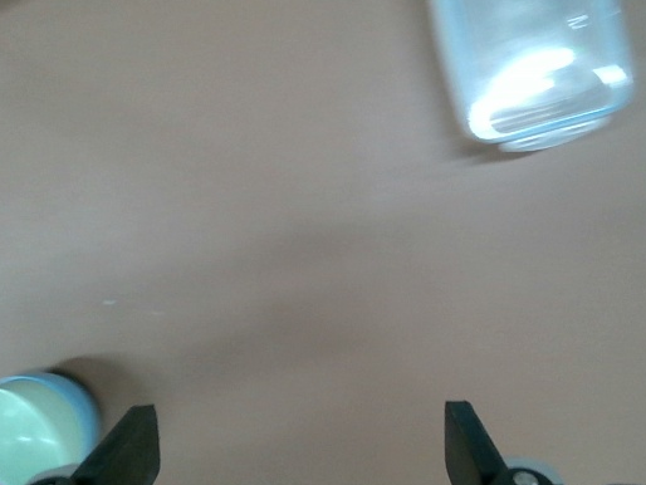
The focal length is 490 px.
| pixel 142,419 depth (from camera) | 14 cm |
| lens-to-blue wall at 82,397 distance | 55 cm |
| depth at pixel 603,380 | 50 cm |
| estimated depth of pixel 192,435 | 57 cm |
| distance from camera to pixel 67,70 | 53 cm |
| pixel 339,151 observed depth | 51 cm |
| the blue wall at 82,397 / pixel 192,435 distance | 13 cm |
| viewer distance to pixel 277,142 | 51 cm |
